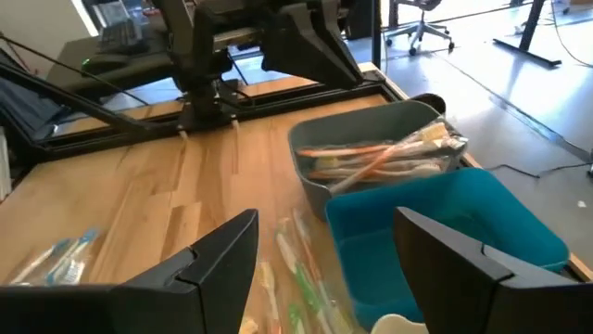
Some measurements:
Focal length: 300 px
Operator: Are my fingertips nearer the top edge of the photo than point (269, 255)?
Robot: Yes.
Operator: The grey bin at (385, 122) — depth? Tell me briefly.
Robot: Somewhere near 44.3 centimeters.
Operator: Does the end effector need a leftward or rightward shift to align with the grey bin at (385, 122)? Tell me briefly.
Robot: Right.
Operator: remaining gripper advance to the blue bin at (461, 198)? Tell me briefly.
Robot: 21.4 centimeters more.
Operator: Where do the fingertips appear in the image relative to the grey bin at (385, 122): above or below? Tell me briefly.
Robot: The fingertips appear below the grey bin at (385, 122) in the image.
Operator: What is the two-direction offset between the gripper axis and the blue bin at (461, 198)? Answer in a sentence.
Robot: Go 17.2 centimeters right and 9.9 centimeters down.
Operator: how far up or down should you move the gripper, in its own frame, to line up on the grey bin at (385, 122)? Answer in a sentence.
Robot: It's 3.9 centimeters down.
